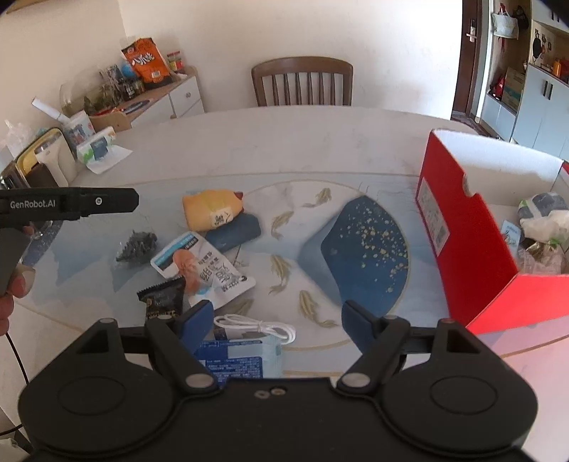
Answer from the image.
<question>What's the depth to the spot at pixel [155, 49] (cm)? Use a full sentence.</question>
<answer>The z-distance from the camera to the spot at pixel [155, 49] is 77.9 cm.</answer>
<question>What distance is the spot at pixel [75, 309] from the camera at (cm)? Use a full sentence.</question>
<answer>The spot at pixel [75, 309] has a depth from the camera of 26.8 cm.</answer>
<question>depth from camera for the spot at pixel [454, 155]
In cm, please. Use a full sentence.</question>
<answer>Along the camera's viewing axis, the spot at pixel [454, 155] is 27.1 cm out.</answer>
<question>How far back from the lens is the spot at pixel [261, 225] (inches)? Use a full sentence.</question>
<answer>Along the camera's viewing axis, the spot at pixel [261, 225] is 13.1 in out.</answer>
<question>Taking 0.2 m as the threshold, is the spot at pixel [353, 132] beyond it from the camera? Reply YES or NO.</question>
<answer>YES</answer>
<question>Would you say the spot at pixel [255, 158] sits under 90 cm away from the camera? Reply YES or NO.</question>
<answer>YES</answer>
